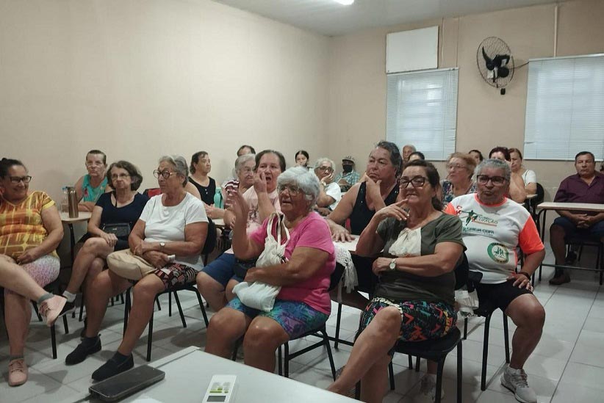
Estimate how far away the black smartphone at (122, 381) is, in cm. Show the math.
Opposite edges: (93, 397), (161, 370)
True size parallel to the image plane ≈ 20.5 cm
Apparent size = √((161 − 93)² + (397 − 370)²) = 73 px
Focal length ≈ 460 px
Distance from the camera = focal length × true size ÷ apparent size = 460 × 20.5 ÷ 73 = 129.2 cm
